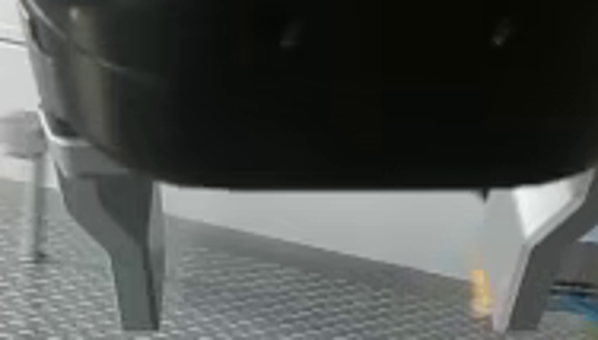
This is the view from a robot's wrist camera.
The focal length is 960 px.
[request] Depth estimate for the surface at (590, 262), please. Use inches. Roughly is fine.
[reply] That's 16 in.
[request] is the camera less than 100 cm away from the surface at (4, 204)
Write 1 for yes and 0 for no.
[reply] 1
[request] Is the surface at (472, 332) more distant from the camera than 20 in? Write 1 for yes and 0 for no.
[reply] 1
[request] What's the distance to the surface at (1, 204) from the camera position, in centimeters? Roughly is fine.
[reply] That's 82 cm.
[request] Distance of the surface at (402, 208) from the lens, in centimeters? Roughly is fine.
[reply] Depth: 123 cm.
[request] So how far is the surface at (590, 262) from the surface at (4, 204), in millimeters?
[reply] Best guess: 558 mm.
